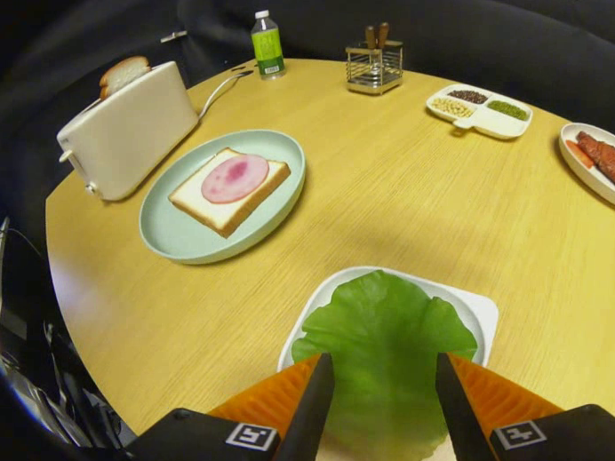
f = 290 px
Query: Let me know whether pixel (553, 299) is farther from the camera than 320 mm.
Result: No
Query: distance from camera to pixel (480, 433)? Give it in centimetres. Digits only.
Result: 6.0
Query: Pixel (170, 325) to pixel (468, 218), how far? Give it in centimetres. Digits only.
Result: 32.1
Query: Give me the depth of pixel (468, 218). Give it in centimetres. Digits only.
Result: 24.8
